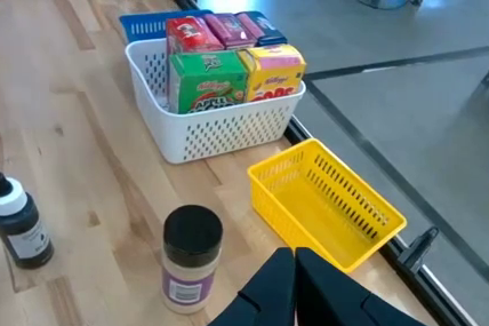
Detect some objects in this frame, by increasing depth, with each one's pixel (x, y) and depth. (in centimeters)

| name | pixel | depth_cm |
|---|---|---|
| spice jar with black lid | [192, 233] | 27.7 |
| green cereal box | [198, 82] | 38.0 |
| red cereal box | [186, 34] | 41.0 |
| yellow cereal box | [274, 71] | 41.3 |
| white plastic basket | [181, 138] | 41.6 |
| yellow plastic basket | [307, 196] | 46.8 |
| blue plastic basket | [149, 25] | 54.7 |

